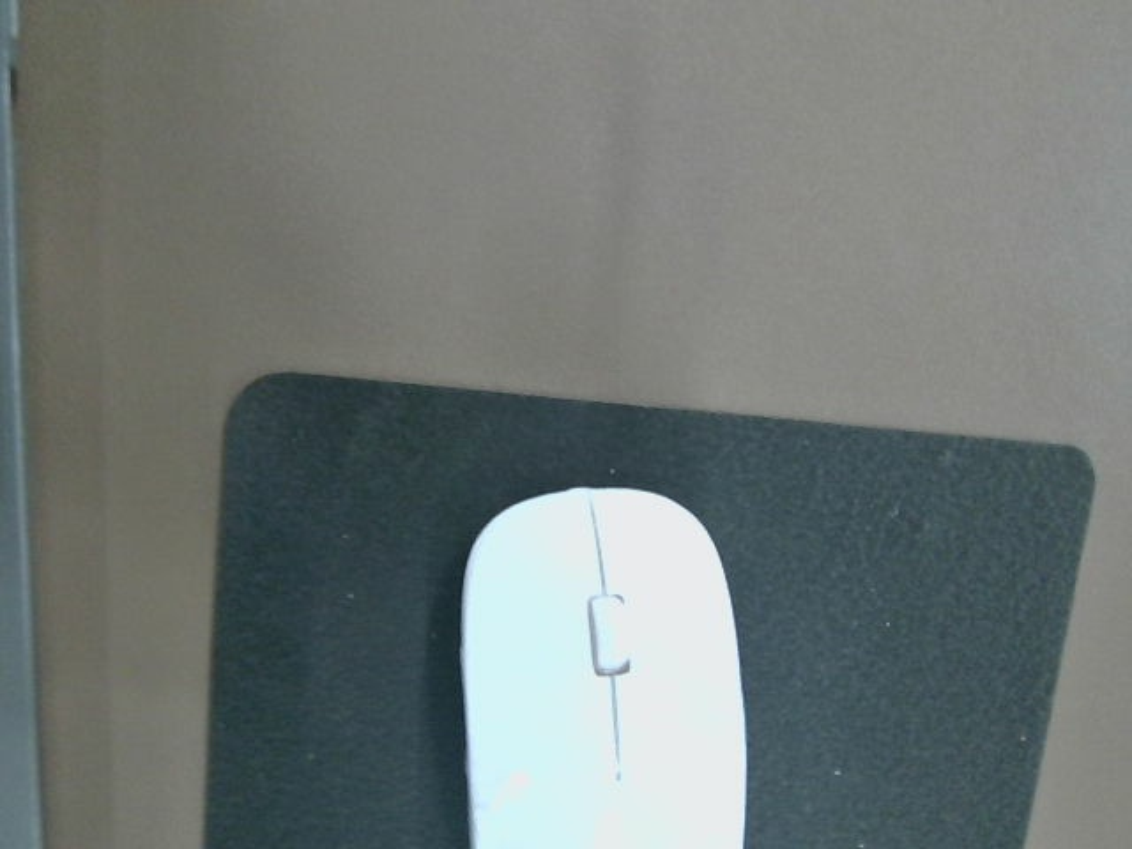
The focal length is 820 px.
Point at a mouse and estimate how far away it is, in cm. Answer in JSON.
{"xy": [607, 720], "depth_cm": 14.9}
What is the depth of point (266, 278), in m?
0.159
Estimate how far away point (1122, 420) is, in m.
0.207
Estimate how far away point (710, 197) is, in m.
0.176
